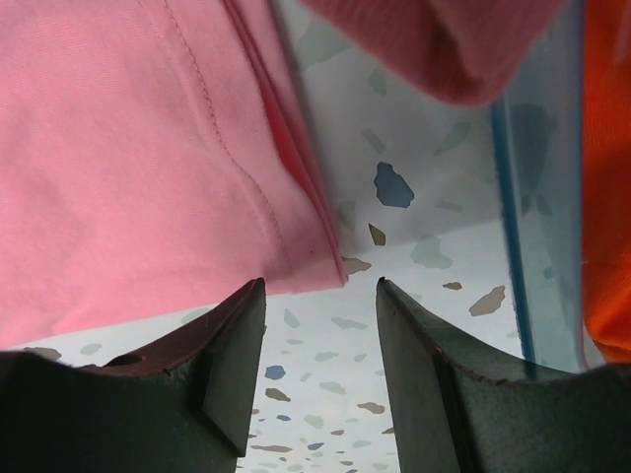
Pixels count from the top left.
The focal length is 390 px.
**Question:** lateral offset of the fabric located at (x=161, y=186) from the end effector's fingertips. Report lengths in centimeters.
**Answer:** left: 5.9 cm

**Question:** I need the distance from the fingertips to the cloth located at (x=458, y=49). Report lengths in centimeters.
**Answer:** 9.2 cm

**Question:** What distance along the pointing axis separates the jaws from the fabric located at (x=161, y=186)? Report lengths in centimeters.
**Answer:** 2.6 cm

